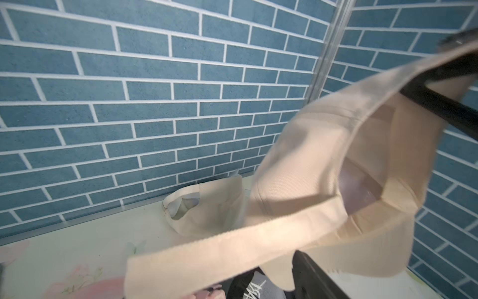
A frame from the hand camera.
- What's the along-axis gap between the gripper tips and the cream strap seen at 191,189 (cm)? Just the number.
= 21.7
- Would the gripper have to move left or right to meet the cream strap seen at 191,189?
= left
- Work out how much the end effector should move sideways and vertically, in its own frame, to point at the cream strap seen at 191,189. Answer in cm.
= left by 8.5 and down by 11.6
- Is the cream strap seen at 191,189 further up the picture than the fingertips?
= yes
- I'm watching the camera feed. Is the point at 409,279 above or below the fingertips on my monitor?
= below
